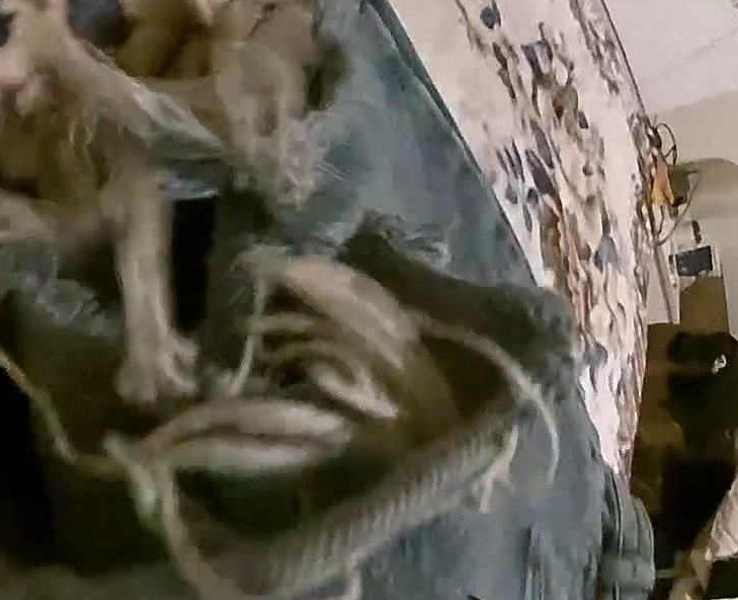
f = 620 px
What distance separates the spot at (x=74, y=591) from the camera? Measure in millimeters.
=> It's 59 millimeters away.
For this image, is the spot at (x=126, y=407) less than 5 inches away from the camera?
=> Yep.
